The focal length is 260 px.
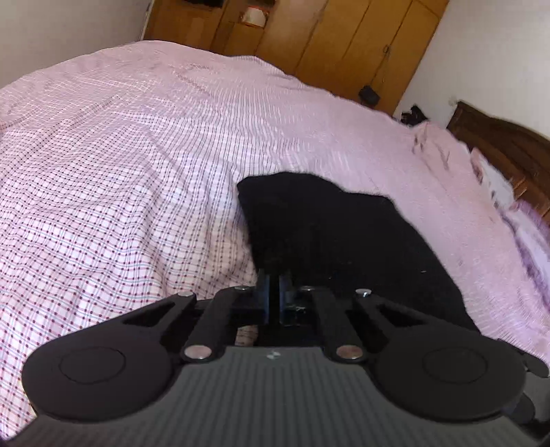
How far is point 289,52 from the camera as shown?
2.183 metres

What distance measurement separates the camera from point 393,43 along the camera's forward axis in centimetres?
208.7

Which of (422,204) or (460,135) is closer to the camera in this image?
(422,204)

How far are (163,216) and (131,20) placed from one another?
316.4 centimetres

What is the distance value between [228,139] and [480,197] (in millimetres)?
994

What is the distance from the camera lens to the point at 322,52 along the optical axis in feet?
7.163

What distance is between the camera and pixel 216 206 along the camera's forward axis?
0.264 meters

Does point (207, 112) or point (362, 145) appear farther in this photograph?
point (362, 145)

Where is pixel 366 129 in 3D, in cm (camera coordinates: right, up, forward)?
(32.6, 30.3, 82.3)

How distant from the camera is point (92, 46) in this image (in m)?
1.532

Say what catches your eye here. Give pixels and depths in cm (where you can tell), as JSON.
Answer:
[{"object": "pink checked bed", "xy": [120, 172], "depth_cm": 23.8}, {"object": "dark wooden headboard", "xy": [505, 148]}, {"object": "folded black garment", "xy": [337, 240]}]

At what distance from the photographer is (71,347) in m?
0.051

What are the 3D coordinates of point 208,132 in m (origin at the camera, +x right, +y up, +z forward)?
(-0.100, 0.129, 0.375)

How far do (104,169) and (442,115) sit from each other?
2555 mm

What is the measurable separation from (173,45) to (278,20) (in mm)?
1650

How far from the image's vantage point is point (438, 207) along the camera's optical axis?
1.736 ft

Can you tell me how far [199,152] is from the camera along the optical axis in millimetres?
326

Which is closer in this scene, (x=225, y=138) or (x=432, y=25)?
(x=225, y=138)
